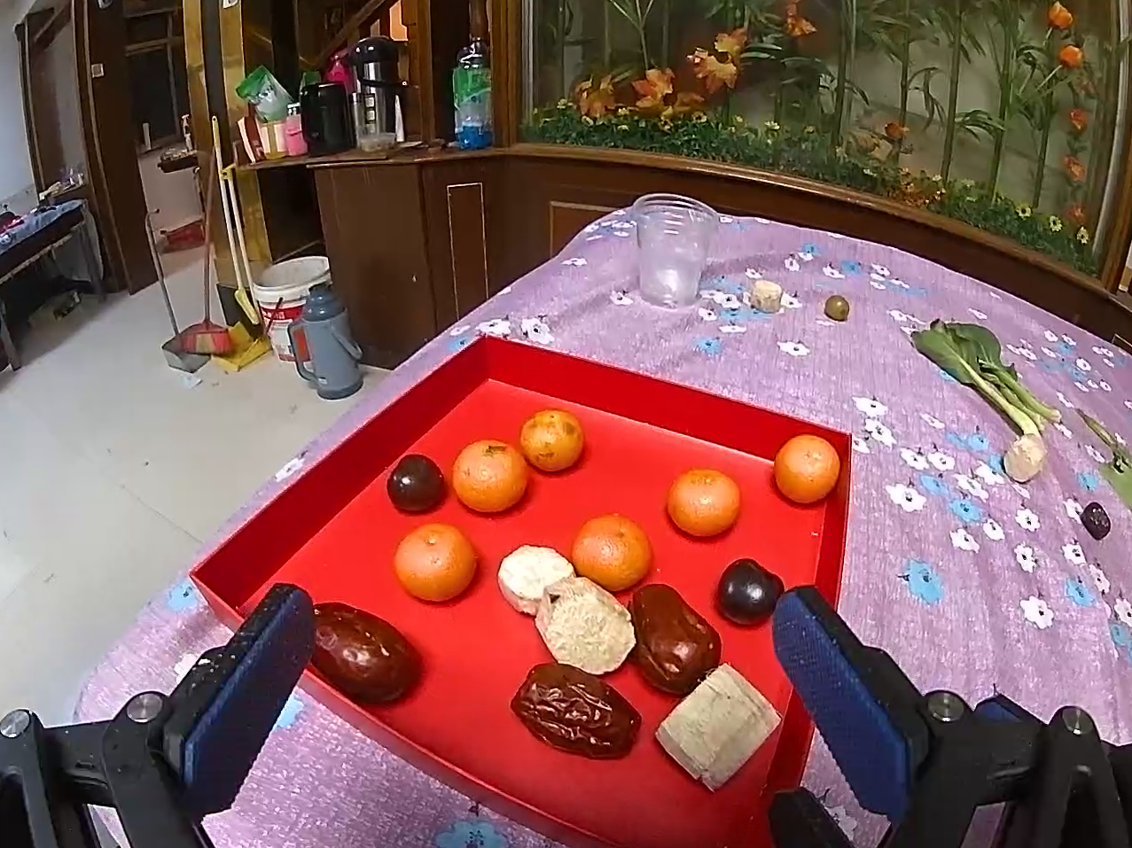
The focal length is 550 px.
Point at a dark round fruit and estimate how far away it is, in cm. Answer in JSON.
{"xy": [416, 486], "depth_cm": 25.6}
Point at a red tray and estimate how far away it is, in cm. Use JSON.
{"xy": [332, 533], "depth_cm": 25.0}
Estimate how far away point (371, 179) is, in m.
1.409
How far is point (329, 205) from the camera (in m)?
1.525
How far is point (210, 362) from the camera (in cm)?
191.2
